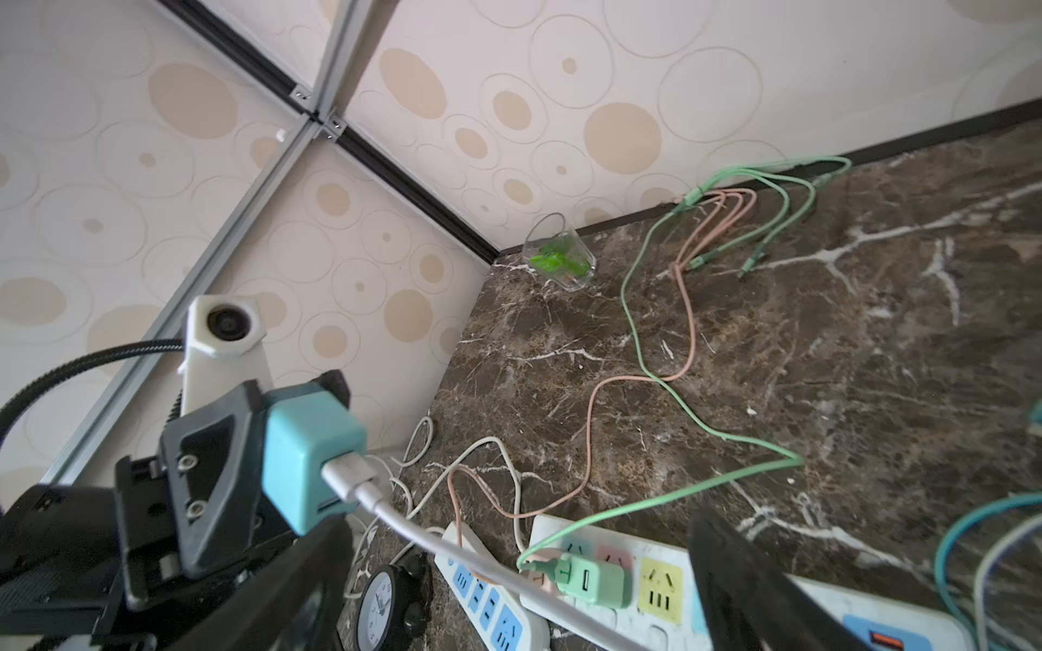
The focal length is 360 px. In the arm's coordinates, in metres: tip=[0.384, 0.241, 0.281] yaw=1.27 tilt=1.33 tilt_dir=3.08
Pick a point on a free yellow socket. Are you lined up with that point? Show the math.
Free yellow socket: pixel (660, 595)
Where the gripper would land, going straight down: (810, 634)
Error right in the picture: about -0.082 m
Error up in the picture: about 0.025 m
Picture right, in the arm's axes = (cos(yaw), sin(yaw)) = (cos(1.27), sin(1.27)) = (0.296, 0.955)
Picture up, in the arm's axes = (-sin(yaw), cos(yaw)) = (-0.955, 0.296)
Move = error right * picture right + error up * picture up = -0.082 * (0.296, 0.955) + 0.025 * (-0.955, 0.296) = (-0.048, -0.071) m
Goal = tip + move = (0.384, 0.241) + (-0.048, -0.071) = (0.336, 0.170) m
Length of the move = sqrt((-0.048)^2 + (-0.071)^2) = 0.086 m
Lined up (within 0.02 m)? 0.086 >= 0.02, so no
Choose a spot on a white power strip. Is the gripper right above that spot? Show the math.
White power strip: pixel (512, 629)
Where the gripper would land, going straight down: (810, 634)
Error right in the picture: about -0.241 m
Error up in the picture: about 0.016 m
Picture right, in the arm's axes = (cos(yaw), sin(yaw)) = (cos(1.27), sin(1.27)) = (0.296, 0.955)
Picture up, in the arm's axes = (-sin(yaw), cos(yaw)) = (-0.955, 0.296)
Move = error right * picture right + error up * picture up = -0.241 * (0.296, 0.955) + 0.016 * (-0.955, 0.296) = (-0.087, -0.225) m
Goal = tip + move = (0.384, 0.241) + (-0.087, -0.225) = (0.297, 0.016) m
Length of the move = sqrt((-0.087)^2 + (-0.225)^2) = 0.241 m
Lined up (within 0.02 m)? 0.241 >= 0.02, so no
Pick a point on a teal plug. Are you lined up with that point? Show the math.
Teal plug: pixel (588, 579)
Where the gripper would land, going straight down: (810, 634)
Error right in the picture: about -0.114 m
Error up in the picture: about 0.031 m
Picture right, in the arm's axes = (cos(yaw), sin(yaw)) = (cos(1.27), sin(1.27)) = (0.296, 0.955)
Picture up, in the arm's axes = (-sin(yaw), cos(yaw)) = (-0.955, 0.296)
Move = error right * picture right + error up * picture up = -0.114 * (0.296, 0.955) + 0.031 * (-0.955, 0.296) = (-0.063, -0.100) m
Goal = tip + move = (0.384, 0.241) + (-0.063, -0.100) = (0.321, 0.141) m
Length of the move = sqrt((-0.063)^2 + (-0.100)^2) = 0.118 m
Lined up (within 0.02 m)? 0.118 >= 0.02, so no
